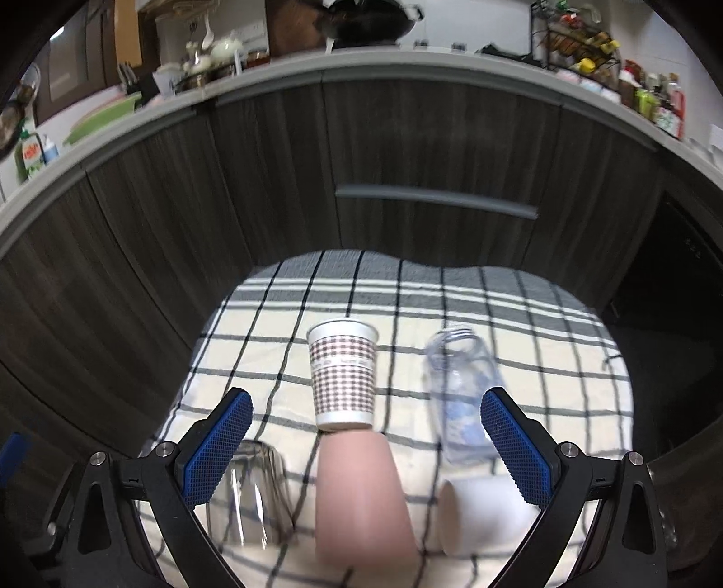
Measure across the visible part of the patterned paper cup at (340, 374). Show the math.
Actual size ~ 6.0 cm
Edges: (311, 377), (376, 371)
Size in the image = sqrt((376 - 311)**2 + (377 - 371)**2) = 65 px
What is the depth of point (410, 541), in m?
0.141
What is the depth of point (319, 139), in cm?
64.4
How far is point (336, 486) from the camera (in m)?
0.167
